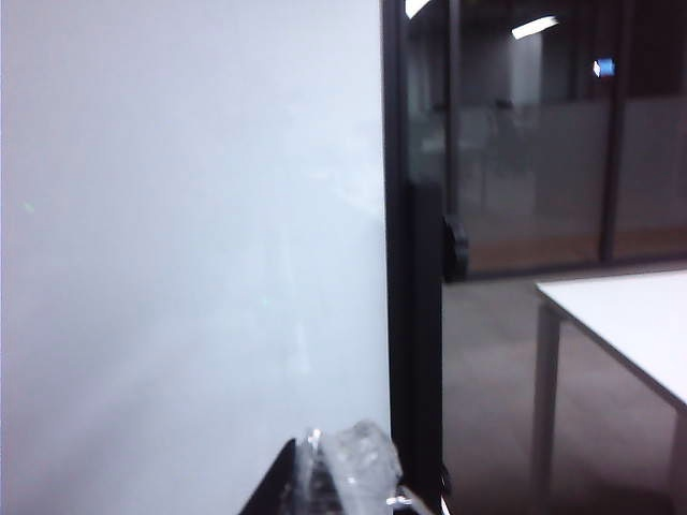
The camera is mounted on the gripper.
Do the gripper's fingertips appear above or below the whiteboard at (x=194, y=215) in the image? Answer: below
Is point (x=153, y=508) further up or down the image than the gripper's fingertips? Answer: down
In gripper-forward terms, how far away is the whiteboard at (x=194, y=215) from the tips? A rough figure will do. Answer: 22 cm
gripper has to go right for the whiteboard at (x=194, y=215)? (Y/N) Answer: N
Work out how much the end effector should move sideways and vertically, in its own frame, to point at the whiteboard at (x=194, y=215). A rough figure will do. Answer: left by 10 cm, down by 6 cm
